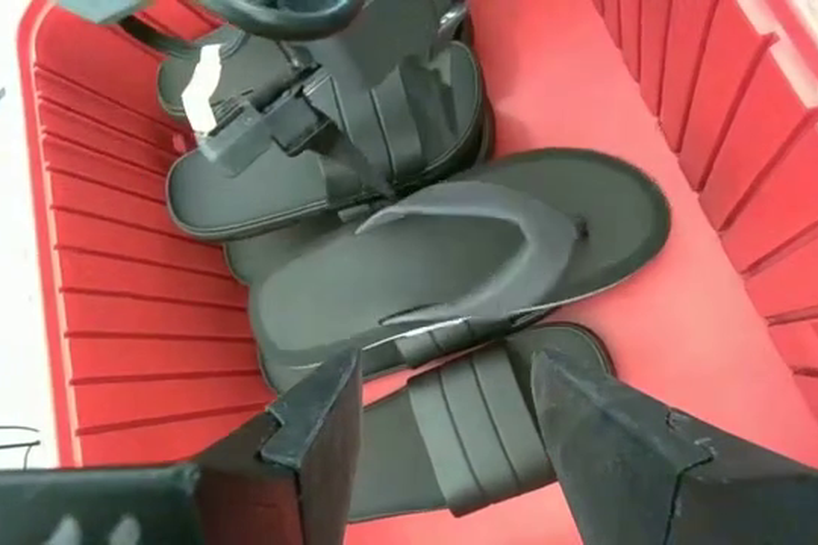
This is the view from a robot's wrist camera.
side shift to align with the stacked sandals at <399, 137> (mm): 13 left
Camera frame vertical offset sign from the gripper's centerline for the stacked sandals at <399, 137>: up
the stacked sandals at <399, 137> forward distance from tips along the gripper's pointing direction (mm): 255
